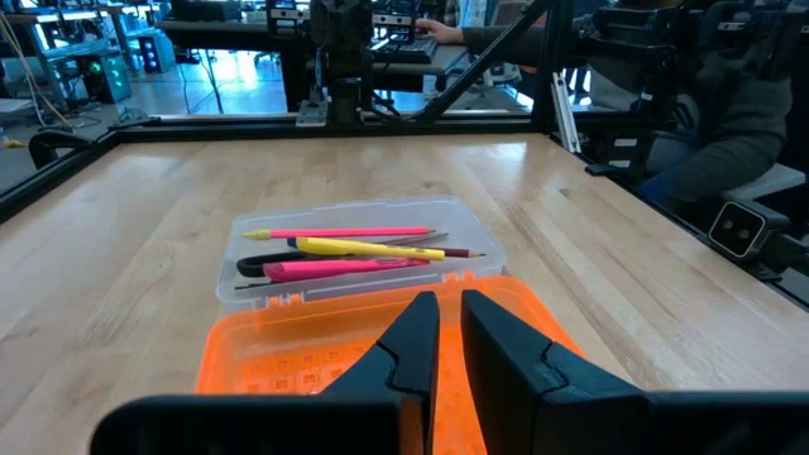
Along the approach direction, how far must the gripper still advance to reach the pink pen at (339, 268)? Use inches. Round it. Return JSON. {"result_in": 8}
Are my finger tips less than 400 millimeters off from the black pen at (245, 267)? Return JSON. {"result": true}
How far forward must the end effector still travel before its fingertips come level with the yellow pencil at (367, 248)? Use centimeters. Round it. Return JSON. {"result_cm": 24}
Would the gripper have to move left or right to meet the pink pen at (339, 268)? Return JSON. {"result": "left"}
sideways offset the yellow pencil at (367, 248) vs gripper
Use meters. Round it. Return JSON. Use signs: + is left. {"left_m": 0.05}
